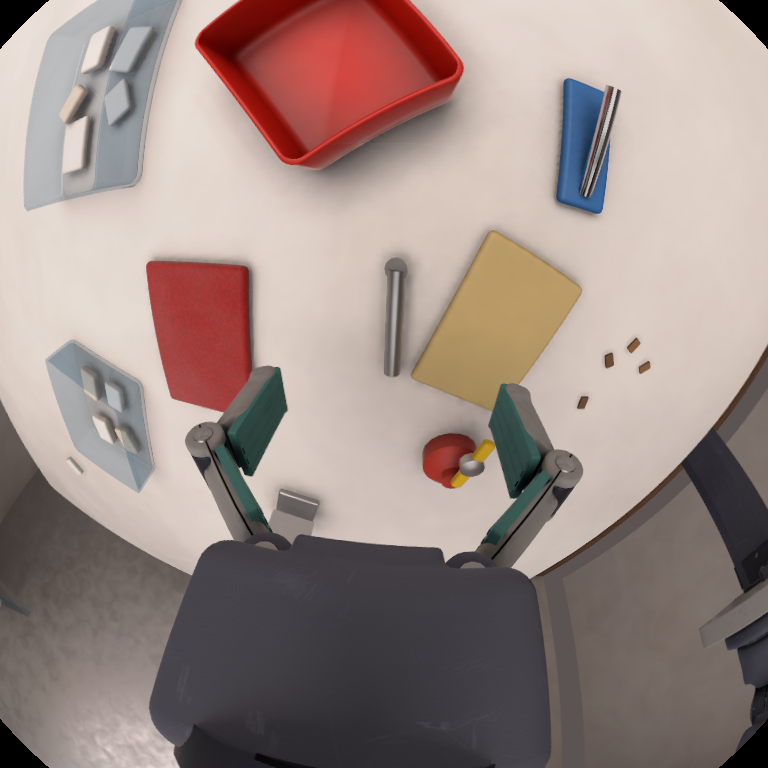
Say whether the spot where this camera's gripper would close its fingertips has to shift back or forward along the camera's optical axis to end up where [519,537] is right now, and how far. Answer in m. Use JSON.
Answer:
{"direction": "back", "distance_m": 0.064}

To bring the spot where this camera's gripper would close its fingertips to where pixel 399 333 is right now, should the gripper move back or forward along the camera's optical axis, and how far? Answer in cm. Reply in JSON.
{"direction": "forward", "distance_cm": 6.5}

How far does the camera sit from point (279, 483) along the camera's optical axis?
327 millimetres

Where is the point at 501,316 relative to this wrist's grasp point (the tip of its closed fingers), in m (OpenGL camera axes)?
(0.076, 0.050, -0.054)

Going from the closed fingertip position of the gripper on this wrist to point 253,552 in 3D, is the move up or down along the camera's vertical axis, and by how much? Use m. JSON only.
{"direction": "down", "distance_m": 0.028}

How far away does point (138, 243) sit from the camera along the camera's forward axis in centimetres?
17.7

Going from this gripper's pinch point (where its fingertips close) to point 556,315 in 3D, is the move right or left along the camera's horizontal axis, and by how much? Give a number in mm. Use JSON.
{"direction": "right", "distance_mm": 116}

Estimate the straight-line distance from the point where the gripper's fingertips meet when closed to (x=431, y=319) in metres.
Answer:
0.090

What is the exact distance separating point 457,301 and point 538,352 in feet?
0.238

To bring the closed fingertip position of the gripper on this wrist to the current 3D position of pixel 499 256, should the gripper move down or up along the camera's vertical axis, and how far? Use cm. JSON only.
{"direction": "up", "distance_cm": 8.4}

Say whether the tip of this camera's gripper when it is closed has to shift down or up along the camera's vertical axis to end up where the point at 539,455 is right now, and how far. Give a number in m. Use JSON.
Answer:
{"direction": "down", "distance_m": 0.018}

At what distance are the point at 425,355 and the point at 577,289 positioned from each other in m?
0.118

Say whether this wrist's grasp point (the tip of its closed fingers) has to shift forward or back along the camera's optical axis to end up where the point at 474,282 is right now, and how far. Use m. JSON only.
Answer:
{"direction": "forward", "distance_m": 0.043}

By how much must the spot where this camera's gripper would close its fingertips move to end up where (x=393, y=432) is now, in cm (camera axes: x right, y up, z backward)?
(0.6, -3.7, -13.0)

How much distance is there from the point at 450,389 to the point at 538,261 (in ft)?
0.366

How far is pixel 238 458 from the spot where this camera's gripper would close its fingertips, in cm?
6.9

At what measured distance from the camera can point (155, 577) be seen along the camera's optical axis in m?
0.843

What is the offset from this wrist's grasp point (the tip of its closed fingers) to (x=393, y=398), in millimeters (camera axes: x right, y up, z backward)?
(6, -6, -109)

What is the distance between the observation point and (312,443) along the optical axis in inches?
11.13

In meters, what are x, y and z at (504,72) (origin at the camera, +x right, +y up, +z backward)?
(0.072, 0.185, -0.104)
